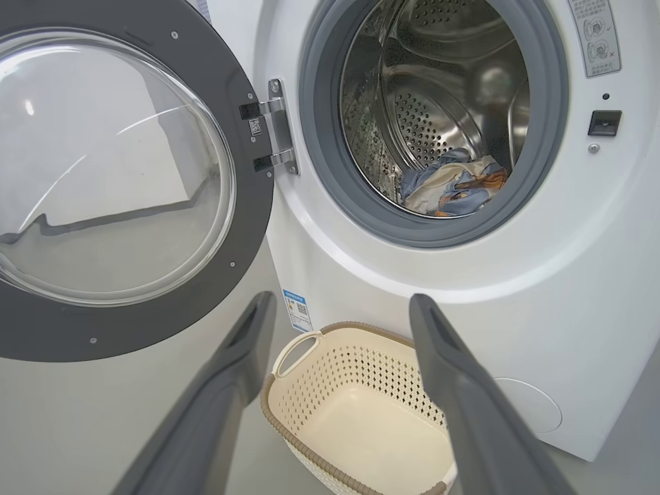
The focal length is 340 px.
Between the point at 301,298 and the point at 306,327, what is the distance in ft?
0.28

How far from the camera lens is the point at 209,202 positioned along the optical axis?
0.46 meters

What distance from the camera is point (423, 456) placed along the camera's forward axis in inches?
19.93

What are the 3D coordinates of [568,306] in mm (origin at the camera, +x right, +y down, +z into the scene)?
(256, 64, 357)

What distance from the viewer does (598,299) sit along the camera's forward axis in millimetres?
333

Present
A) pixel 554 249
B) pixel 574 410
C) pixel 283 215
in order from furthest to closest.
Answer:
pixel 283 215 → pixel 574 410 → pixel 554 249

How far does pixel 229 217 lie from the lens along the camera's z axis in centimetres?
47.8

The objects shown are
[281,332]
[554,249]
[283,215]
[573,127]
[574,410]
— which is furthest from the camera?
[281,332]

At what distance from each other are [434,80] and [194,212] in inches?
20.59

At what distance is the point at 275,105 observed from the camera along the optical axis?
481 millimetres

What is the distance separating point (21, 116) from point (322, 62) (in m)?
0.33

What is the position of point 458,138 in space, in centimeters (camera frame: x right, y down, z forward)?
(26.2, -22.2, 68.3)

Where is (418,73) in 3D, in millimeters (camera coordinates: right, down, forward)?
(175, -345, 661)

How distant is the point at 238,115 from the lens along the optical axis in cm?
45.0

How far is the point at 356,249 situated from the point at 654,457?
1.696ft

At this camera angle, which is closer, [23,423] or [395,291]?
[395,291]

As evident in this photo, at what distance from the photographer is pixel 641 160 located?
26.6 cm

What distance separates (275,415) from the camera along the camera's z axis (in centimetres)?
49.2

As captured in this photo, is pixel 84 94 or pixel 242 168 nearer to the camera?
pixel 84 94

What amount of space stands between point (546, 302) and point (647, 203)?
0.14m

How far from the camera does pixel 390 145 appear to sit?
738 millimetres

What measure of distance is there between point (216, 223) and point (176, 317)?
0.14 meters

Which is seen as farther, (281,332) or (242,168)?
(281,332)
